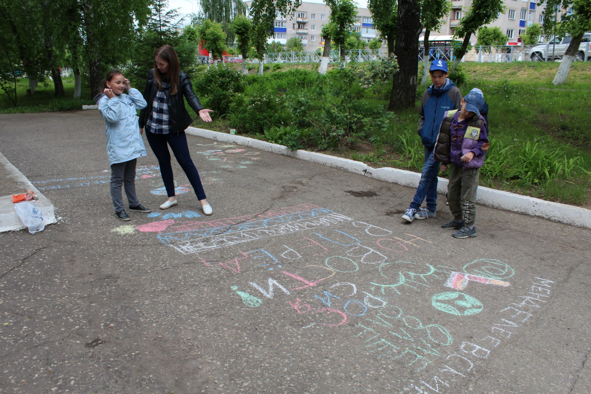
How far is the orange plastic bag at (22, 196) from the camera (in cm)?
443.8
